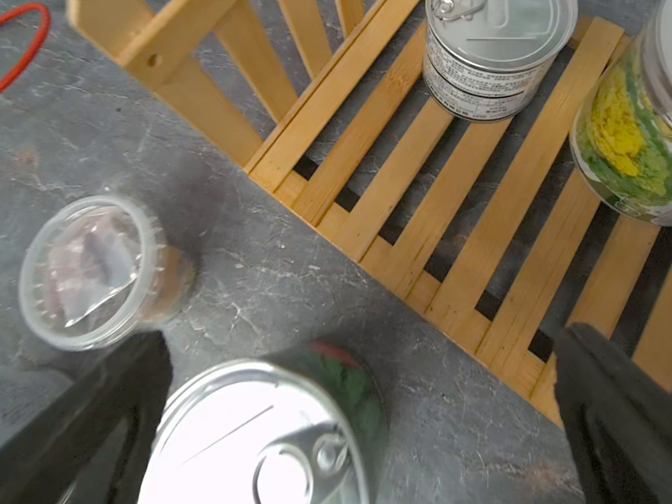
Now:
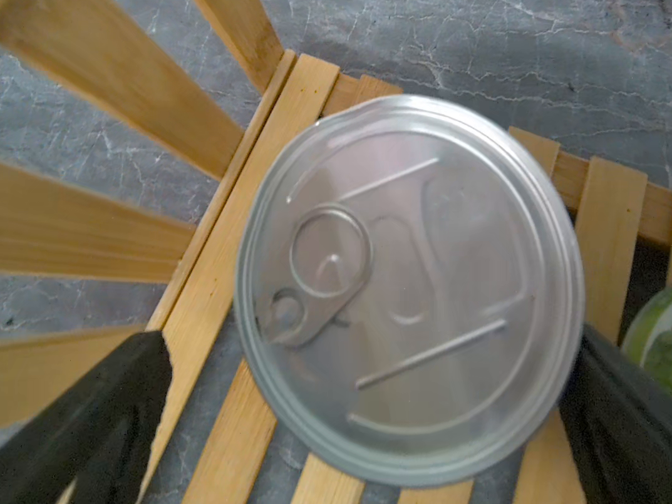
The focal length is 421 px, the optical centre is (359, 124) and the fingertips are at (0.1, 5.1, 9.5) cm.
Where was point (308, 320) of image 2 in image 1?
[454, 13]
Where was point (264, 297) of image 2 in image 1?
out of view
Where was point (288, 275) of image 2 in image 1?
out of view
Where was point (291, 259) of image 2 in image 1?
out of view
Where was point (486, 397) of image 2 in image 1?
[521, 56]
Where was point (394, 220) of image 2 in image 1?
out of view
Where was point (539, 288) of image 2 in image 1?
[554, 30]
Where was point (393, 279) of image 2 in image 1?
[493, 11]
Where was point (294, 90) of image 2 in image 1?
out of view
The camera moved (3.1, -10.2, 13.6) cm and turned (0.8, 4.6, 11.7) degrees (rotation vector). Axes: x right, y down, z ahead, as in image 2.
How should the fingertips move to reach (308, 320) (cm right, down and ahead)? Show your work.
In image 1: (454, 13)
Lens distortion: small, but non-square pixels can throw off triangulation
Depth ≈ 9.3 cm
Right of the camera ≈ -1.1 cm
Down from the camera ≈ 4.1 cm
Offset = (right, down, depth) − fingertips = (-1.1, 4.1, 9.3) − (0.1, 5.1, 9.5) = (-1.2, -1.0, -0.2) cm
Would the fingertips close on that exact spot? yes
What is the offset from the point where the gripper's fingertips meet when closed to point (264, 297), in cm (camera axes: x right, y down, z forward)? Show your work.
In image 1: out of view, so can't triangulate
Depth ≈ 9.4 cm
Right of the camera ≈ -2.1 cm
Down from the camera ≈ 3.6 cm
Offset = (right, down, depth) − fingertips = (-2.1, 3.6, 9.4) − (0.1, 5.1, 9.5) = (-2.2, -1.5, -0.1) cm
Would the fingertips close on that exact spot? maybe
